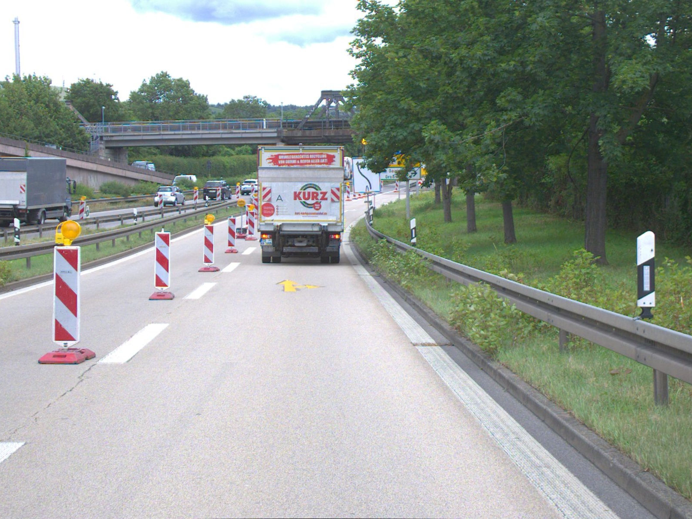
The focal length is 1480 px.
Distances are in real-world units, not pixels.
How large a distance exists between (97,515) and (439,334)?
1267 cm

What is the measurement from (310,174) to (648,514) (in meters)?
35.2

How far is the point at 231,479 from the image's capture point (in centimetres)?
912

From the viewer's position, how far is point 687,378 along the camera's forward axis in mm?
9733

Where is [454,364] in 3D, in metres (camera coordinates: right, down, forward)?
(1.20, 1.15, 16.43)

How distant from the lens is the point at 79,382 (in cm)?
1437

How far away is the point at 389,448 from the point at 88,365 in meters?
6.33

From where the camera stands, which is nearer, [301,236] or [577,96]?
[577,96]

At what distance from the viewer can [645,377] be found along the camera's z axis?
39.5ft

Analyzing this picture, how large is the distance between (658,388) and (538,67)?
18009 mm

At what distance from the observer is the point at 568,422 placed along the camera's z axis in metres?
11.0

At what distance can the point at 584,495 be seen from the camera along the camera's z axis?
8.66m

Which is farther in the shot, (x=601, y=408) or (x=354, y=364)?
(x=354, y=364)

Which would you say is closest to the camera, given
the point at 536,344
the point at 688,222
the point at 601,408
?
the point at 601,408

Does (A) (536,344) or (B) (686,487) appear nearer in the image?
(B) (686,487)

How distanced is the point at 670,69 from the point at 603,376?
14.8 m

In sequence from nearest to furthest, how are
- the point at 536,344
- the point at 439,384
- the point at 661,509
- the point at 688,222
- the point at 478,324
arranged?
the point at 661,509 → the point at 439,384 → the point at 536,344 → the point at 478,324 → the point at 688,222

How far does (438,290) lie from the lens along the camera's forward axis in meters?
26.7

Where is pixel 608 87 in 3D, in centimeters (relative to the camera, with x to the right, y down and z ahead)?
(542, -353, 3068)

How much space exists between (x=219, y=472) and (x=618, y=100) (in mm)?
20455

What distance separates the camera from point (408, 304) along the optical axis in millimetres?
26681

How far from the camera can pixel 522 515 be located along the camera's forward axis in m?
8.08

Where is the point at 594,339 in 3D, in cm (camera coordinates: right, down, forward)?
(217, 69, 1299)
